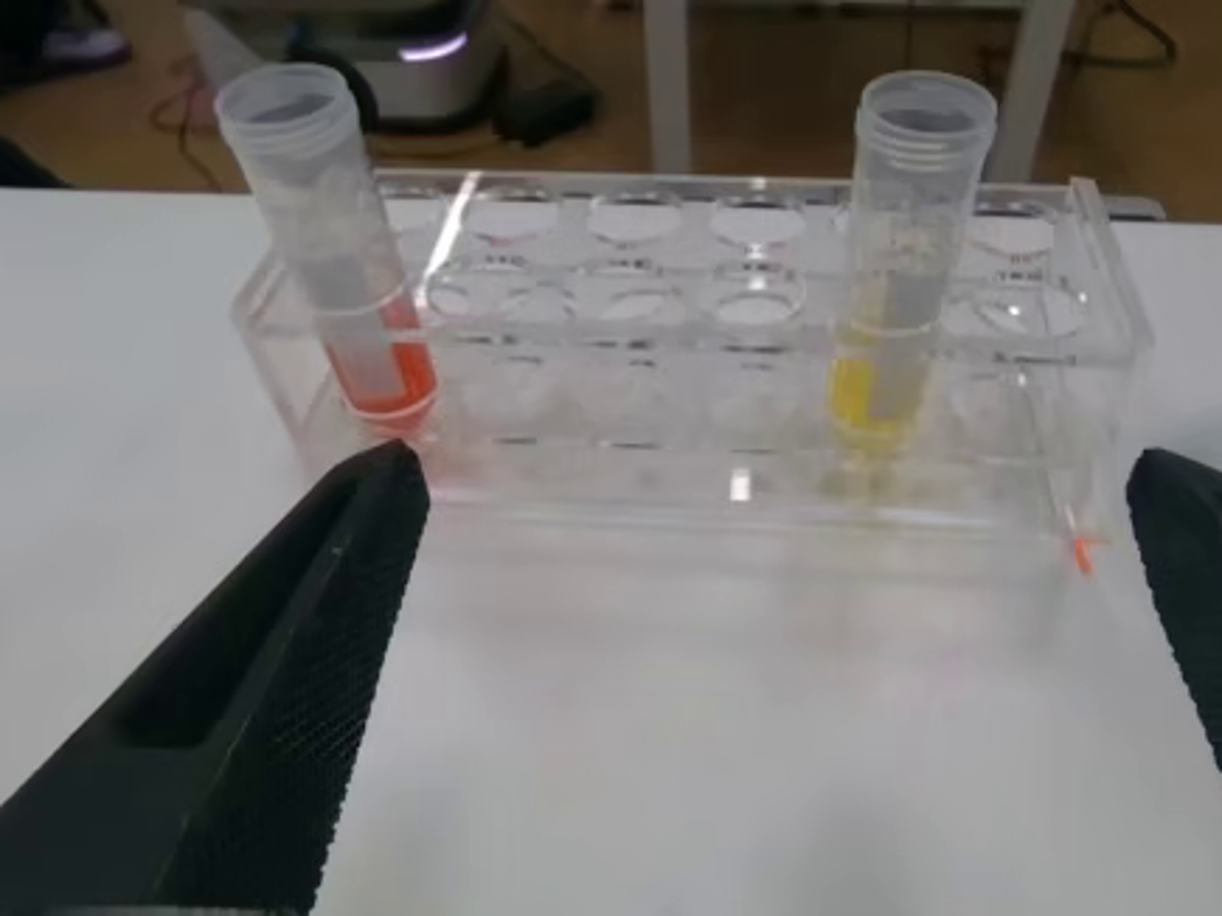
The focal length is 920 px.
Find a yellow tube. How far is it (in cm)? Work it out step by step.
Pixel: (900, 268)
Opposite edges: (841, 438), (938, 74)
Size in pixels = √((938 − 841)² + (438 − 74)²) = 377 px
Physical size ≈ 9.7 cm
Distance from the camera = focal length × physical size / size in pixels = 920 × 9.7 / 377 = 23.7 cm
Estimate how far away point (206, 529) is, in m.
0.287
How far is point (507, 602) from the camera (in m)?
0.267
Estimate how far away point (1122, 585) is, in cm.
26.6
